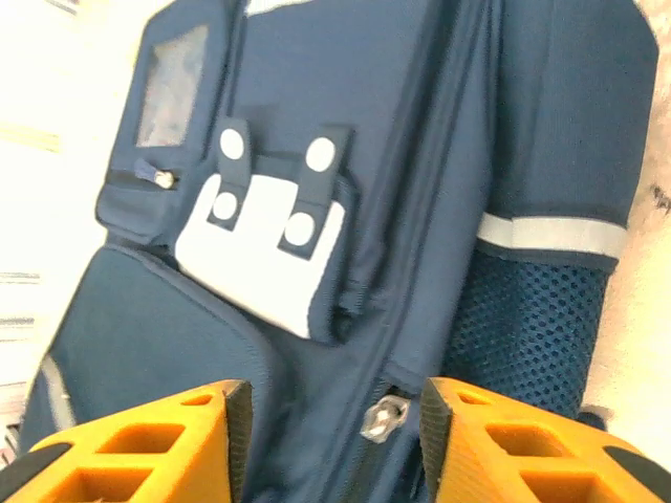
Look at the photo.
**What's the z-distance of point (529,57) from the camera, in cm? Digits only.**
14.0

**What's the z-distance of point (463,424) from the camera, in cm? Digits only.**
7.0

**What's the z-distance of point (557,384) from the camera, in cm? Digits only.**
13.4

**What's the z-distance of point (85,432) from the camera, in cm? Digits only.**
6.7

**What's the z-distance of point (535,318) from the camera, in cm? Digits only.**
13.7

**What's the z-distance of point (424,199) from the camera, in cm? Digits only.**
15.9

